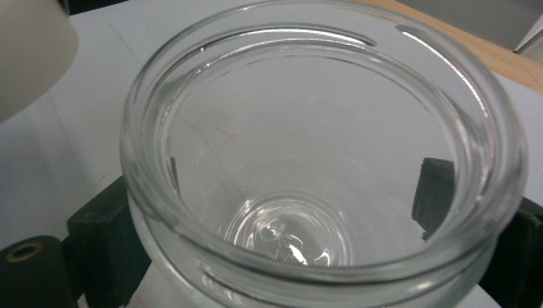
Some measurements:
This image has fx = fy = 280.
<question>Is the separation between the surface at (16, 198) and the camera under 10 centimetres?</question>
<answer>no</answer>
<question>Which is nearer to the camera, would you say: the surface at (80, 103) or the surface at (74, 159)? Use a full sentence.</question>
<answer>Measured from the camera, the closer of the surface at (80, 103) and the surface at (74, 159) is the surface at (74, 159).</answer>
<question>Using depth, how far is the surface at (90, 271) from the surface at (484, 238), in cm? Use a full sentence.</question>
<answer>From the surface at (90, 271) to the surface at (484, 238) it is 9.5 centimetres.</answer>
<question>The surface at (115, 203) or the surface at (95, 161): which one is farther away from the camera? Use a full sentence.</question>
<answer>Comparing the surface at (115, 203) with the surface at (95, 161), the object at greater depth is the surface at (95, 161).</answer>
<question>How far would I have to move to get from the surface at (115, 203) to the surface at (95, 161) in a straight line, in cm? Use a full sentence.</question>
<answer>The distance of the surface at (115, 203) from the surface at (95, 161) is about 19.4 centimetres.</answer>
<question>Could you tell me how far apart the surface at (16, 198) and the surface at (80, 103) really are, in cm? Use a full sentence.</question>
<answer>Between the surface at (16, 198) and the surface at (80, 103), the distance is 10.5 centimetres.</answer>
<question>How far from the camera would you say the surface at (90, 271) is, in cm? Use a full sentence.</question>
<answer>The camera is separated from the surface at (90, 271) by 6.1 centimetres.</answer>
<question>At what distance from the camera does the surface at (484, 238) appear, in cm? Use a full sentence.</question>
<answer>In this image, the depth of the surface at (484, 238) is roughly 7.0 centimetres.</answer>
